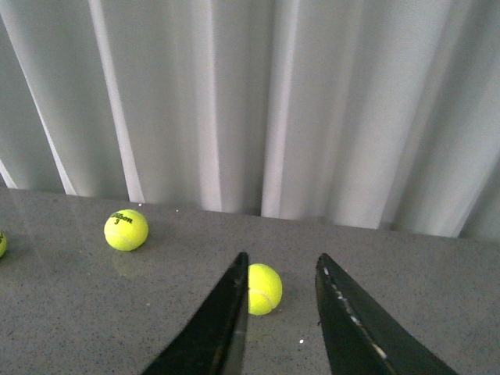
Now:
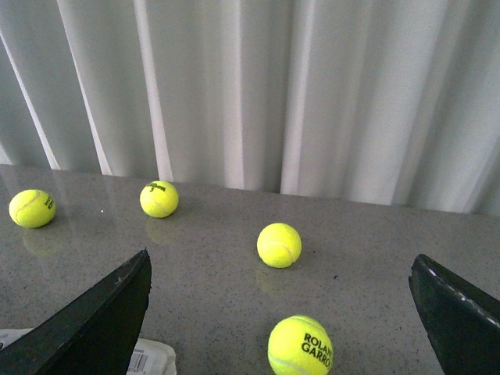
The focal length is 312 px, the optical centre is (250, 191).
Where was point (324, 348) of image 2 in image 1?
out of view
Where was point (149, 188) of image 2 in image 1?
[114, 220]
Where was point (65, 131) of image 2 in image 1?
[20, 147]
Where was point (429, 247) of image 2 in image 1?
[418, 280]
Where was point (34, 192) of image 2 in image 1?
out of view
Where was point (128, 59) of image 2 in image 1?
[88, 71]
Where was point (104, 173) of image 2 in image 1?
[67, 192]
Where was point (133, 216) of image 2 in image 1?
[97, 249]
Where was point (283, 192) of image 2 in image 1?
[264, 215]
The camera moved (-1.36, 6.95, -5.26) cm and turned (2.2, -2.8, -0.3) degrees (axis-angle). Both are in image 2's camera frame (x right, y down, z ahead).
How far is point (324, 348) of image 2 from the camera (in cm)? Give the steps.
In image 1: out of view, so can't triangulate
Depth by eye: about 30.0 cm
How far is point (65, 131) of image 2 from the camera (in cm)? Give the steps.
In image 1: (20, 147)
Lens distortion: small
Corrected for the turn = (20, 147) rotated by (-2.2, 2.8, 0.3) degrees = (44, 159)
Shift in y = 159 - 131 = 28 px
Pixels from centre = 159 - 191 = -32 px
Depth = (focal length * move down - pixels from centre * move ahead) / shift = (312 * 6.95 - (-32) * (-5.26)) / 28 = (2168.4 - 168.32) / 28 = 2000.08 / 28 = 71.4 cm
